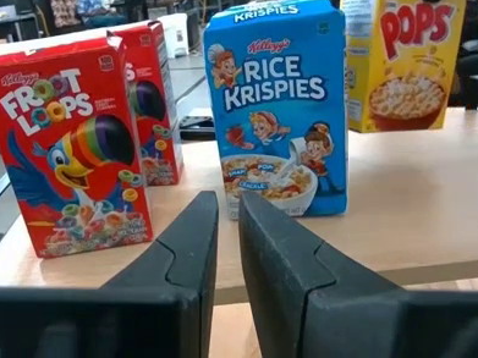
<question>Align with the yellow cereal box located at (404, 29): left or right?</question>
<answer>Right</answer>
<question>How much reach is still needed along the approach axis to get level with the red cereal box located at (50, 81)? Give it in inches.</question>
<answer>Approximately 4.0 inches</answer>
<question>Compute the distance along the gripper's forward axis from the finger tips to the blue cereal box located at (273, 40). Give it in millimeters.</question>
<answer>Approximately 118 millimeters</answer>
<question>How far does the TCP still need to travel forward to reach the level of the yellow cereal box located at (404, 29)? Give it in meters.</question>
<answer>Approximately 0.187 meters</answer>
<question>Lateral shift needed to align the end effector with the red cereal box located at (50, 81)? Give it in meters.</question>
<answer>0.084 meters left</answer>
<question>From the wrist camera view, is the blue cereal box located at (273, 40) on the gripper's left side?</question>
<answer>No</answer>
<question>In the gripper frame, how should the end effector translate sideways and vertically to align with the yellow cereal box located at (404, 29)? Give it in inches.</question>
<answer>5.3 inches right, 1.4 inches up</answer>
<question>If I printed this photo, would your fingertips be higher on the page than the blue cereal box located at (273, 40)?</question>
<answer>No</answer>
